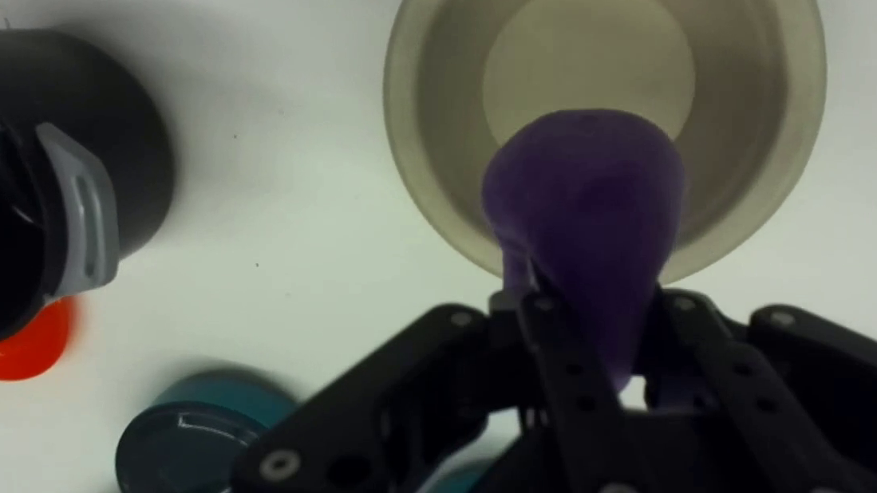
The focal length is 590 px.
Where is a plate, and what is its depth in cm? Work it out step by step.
Pixel: (590, 38)
Edges: (385, 100), (823, 100)
Apparent size = 823 - 385 = 438 px
True size ≈ 16.0 cm
Depth = focal length × true size / apparent size = 590 × 16.0 / 438 = 21.6 cm
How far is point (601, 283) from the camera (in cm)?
13.2
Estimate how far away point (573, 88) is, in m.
0.25
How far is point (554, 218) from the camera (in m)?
0.14
